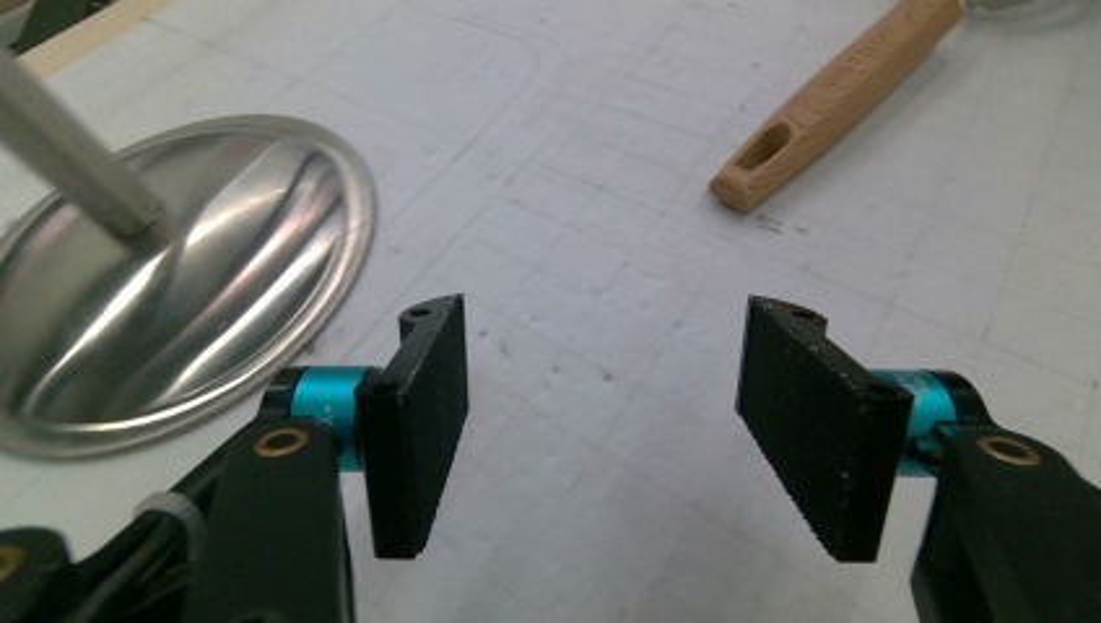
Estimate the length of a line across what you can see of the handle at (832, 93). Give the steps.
Actual size: about 2.0 cm
Endpoints: (817, 76), (857, 121)
Apparent size = sqrt((857 - 817)^2 + (121 - 76)^2) = 60 px
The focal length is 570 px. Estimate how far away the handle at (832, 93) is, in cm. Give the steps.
Depth = focal length * actual size / apparent size = 570 * 2.0 / 60 = 19.0 cm
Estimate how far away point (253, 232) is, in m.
0.196
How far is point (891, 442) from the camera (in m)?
0.070
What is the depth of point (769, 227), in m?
0.181
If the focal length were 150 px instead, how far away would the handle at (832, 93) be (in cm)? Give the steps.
Depth = focal length * actual size / apparent size = 150 * 2.0 / 60 = 5.0 cm
